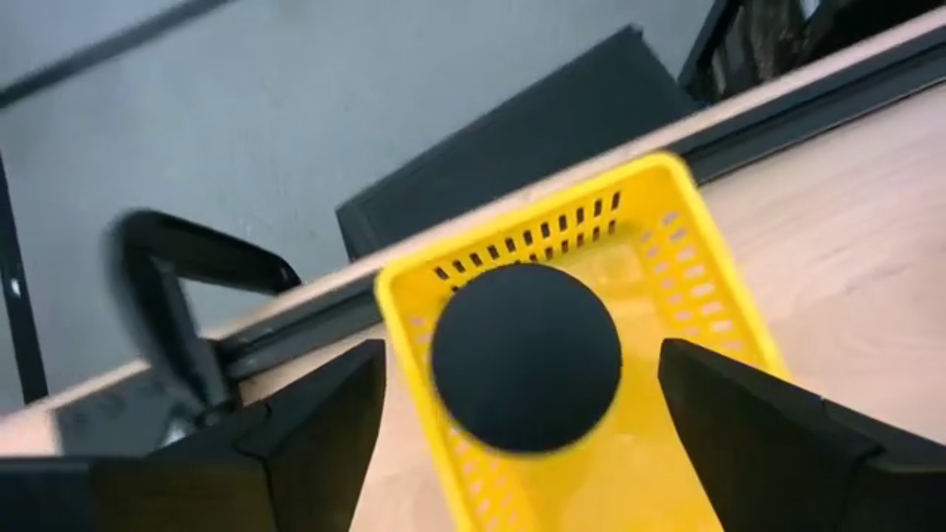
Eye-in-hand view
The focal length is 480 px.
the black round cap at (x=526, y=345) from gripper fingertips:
0.010 m
